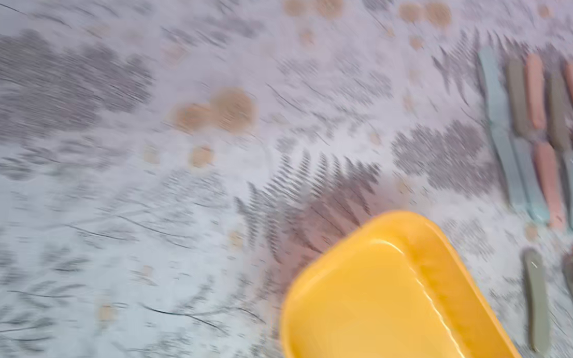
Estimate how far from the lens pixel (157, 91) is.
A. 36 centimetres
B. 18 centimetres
A. 36 centimetres
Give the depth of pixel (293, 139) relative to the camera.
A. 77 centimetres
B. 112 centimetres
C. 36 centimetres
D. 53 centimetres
C. 36 centimetres
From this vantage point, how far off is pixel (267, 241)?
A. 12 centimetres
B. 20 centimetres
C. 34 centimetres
C. 34 centimetres
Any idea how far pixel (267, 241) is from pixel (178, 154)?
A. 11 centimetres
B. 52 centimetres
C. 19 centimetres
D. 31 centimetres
A. 11 centimetres
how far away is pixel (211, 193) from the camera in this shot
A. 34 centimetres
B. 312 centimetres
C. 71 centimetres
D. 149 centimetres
A. 34 centimetres
